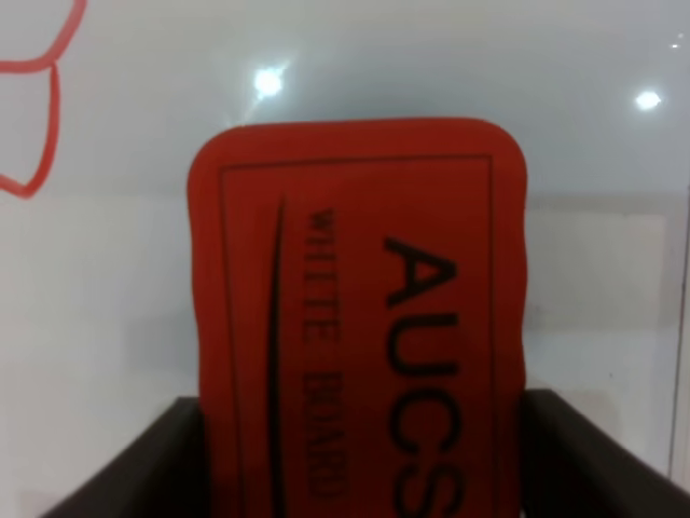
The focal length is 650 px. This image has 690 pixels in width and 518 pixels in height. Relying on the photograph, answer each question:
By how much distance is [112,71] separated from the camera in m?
0.154

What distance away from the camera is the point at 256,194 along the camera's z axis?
10.6 cm

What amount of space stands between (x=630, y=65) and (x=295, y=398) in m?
0.117

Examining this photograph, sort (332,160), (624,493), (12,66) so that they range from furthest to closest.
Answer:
(12,66), (332,160), (624,493)

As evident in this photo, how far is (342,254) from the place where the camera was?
108mm

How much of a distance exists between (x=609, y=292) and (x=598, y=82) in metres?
0.052

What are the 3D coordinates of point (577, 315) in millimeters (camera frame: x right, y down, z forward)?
(58, 14, 168)

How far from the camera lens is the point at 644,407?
0.561 ft

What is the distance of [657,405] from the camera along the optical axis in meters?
0.171

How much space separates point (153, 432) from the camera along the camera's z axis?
10.2 cm

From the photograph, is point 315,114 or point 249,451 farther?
point 315,114

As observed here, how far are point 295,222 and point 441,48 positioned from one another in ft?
0.246

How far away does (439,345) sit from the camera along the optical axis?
11.0 centimetres

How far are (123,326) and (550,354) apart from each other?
107 millimetres

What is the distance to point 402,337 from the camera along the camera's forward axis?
10.9cm

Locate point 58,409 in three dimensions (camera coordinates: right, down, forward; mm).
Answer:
(-71, 36, 162)

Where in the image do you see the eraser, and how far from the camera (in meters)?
[356, 302], 0.108 meters
